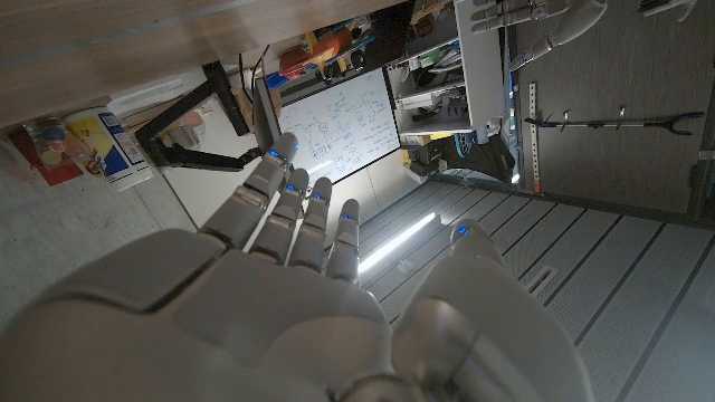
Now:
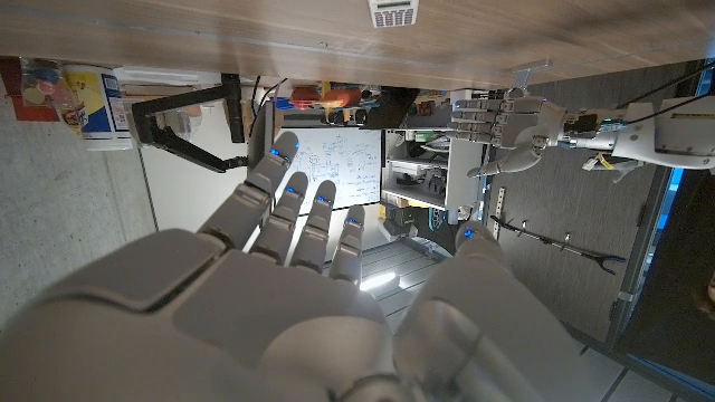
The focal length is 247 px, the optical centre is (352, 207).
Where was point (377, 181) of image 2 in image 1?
[392, 126]
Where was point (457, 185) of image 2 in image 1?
[480, 99]
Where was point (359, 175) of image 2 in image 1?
[372, 127]
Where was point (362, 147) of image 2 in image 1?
[367, 97]
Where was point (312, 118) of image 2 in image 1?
[308, 85]
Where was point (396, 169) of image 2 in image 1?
[408, 106]
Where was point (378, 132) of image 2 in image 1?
[379, 73]
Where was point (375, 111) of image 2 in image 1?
[371, 47]
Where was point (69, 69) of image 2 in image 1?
[70, 121]
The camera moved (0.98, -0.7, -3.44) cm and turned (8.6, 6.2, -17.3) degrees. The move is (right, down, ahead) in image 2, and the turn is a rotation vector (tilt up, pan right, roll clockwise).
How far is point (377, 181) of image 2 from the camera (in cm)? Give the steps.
Same point in image 1: (392, 126)
Lens distortion: small
Corrected for the turn = (392, 126) rotated by (-8.6, -6.2, 17.3) degrees = (380, 177)
Shift in y = 177 - 181 = -4 px, too small to triangulate
Depth ≈ 261.4 cm
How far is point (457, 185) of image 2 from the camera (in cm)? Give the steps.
Same point in image 1: (480, 99)
Lens distortion: small, but non-square pixels can throw off triangulation
Depth ≈ 216.0 cm
